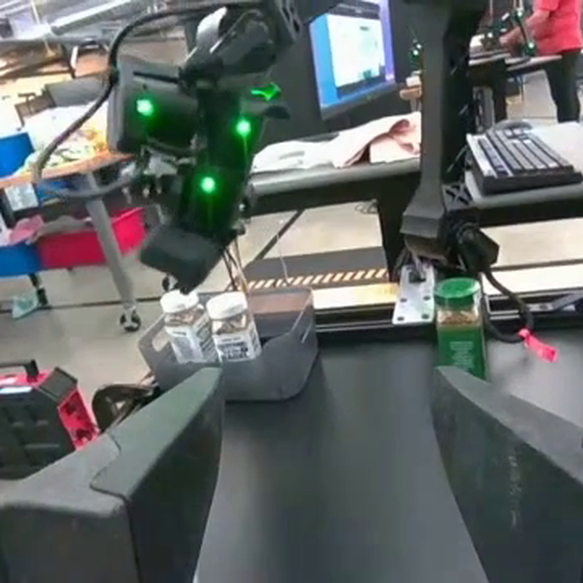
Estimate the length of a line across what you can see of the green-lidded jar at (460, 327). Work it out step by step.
Actual size ≈ 4.1 cm
Endpoints: (438, 329), (481, 327)
Size in pixels = √((481 - 438)² + (329 - 327)²) = 43 px
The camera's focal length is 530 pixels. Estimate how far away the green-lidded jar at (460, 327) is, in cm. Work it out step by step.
Distance from the camera = focal length × actual size / size in pixels = 530 × 4.1 / 43 = 50.5 cm
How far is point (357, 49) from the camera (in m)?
1.045
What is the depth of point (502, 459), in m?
0.078
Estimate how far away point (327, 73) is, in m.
0.965
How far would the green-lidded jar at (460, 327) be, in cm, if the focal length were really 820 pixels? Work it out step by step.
Distance from the camera = focal length × actual size / size in pixels = 820 × 4.1 / 43 = 78.2 cm
